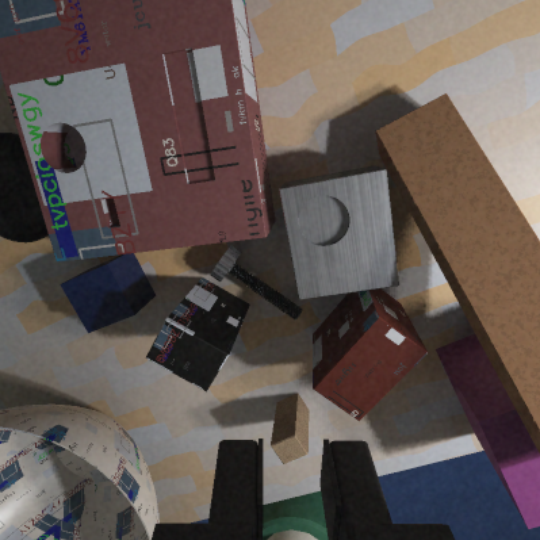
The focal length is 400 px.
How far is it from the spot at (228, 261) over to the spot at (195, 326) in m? 0.061
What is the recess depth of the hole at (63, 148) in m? 0.026
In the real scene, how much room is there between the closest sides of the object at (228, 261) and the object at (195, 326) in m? 0.011
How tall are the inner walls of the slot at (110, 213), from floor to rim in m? 0.009
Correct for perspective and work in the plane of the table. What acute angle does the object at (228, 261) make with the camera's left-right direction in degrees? 35
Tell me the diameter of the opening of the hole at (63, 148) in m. 0.030
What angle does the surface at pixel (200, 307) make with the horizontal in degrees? 90
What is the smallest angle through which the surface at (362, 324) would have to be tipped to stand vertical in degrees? 1
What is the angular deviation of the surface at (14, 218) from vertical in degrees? 43
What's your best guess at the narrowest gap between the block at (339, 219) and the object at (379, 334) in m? 0.007
